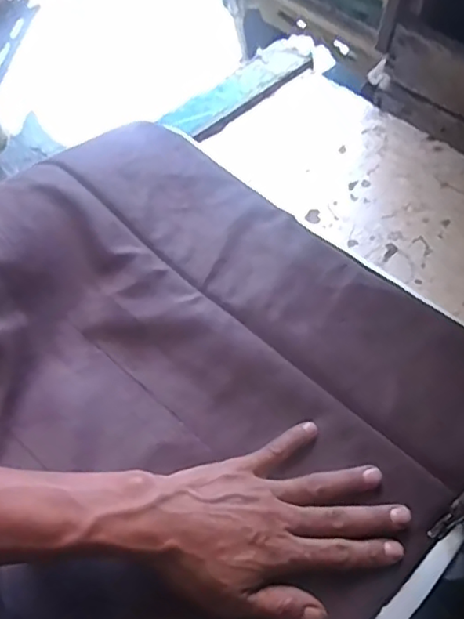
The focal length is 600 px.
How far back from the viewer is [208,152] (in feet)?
2.18

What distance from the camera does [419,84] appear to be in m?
0.74

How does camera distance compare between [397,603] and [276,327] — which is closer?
[397,603]

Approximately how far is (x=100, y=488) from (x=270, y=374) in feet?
0.59

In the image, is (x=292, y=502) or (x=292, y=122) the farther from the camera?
(x=292, y=122)

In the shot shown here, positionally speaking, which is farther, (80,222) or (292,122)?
(292,122)

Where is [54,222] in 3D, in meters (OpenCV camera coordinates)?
(-0.156, -0.072, 0.535)

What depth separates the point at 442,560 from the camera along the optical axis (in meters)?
0.40

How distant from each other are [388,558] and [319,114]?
48.0cm

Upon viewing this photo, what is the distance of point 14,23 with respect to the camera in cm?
222.2

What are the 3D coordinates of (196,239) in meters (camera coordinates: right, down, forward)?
(-0.034, -0.060, 0.569)

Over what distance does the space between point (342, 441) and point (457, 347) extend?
0.413ft

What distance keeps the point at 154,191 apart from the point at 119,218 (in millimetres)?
49

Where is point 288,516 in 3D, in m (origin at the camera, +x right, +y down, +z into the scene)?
(0.038, 0.143, 0.393)

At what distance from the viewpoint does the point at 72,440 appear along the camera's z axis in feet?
1.47

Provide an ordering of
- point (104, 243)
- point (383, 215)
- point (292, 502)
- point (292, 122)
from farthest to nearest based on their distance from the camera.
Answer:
point (292, 122) → point (383, 215) → point (104, 243) → point (292, 502)

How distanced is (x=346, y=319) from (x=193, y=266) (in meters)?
0.14

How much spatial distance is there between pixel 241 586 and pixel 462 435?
0.674 feet

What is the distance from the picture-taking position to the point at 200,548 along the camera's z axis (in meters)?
0.36

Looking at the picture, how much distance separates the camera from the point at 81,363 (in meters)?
0.49

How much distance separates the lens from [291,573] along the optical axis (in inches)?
14.71

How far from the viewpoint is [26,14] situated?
2.28 m

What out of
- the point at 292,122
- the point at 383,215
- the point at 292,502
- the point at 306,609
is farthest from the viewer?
the point at 292,122
